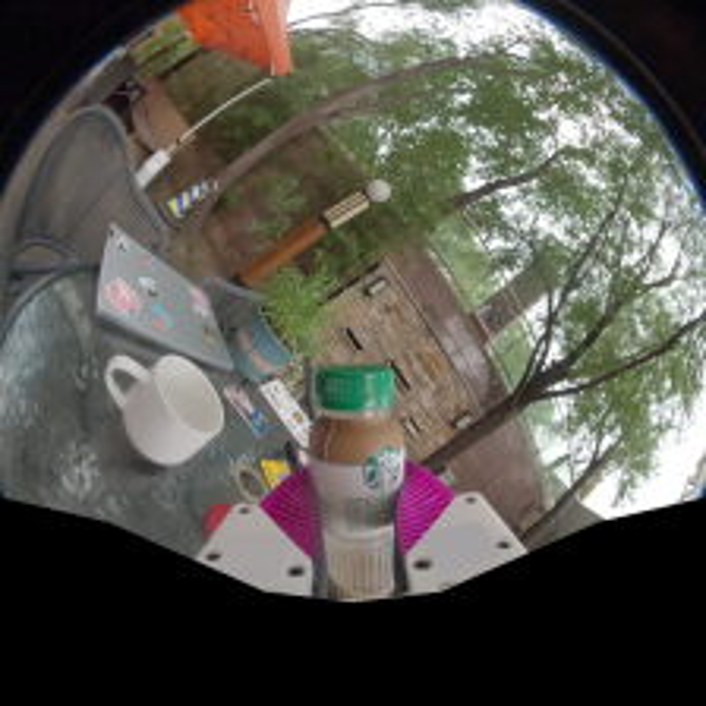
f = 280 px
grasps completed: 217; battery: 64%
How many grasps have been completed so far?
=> 217 grasps have been completed so far.
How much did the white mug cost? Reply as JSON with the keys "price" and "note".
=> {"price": null, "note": "The photo can't show what the mug cost."}
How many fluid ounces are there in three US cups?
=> There are 24 US fluid ounces in three US cups.
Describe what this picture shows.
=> A gripper with magenta ribbed fingers holds a green-capped bottle of brown drink beside an outdoor glass table with a mug and a sticker-covered laptop, with trees and a stone wall behind.
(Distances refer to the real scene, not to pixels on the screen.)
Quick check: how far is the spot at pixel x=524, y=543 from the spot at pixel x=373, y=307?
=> 5.64 meters.
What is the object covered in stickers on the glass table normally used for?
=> It looks like a laptop, which is normally used for computing tasks such as writing, browsing and working.
